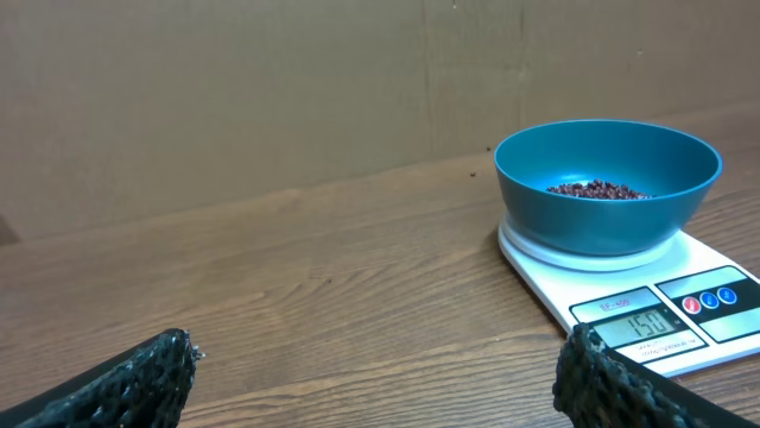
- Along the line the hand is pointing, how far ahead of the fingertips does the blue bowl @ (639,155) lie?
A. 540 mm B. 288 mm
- B
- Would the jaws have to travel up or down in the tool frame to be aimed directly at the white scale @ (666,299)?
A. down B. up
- A
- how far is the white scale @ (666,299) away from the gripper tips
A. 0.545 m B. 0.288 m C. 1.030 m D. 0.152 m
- B
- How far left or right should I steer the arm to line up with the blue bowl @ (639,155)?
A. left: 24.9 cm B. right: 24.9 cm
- B
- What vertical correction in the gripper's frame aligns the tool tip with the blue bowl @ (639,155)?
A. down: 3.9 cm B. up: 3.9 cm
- A
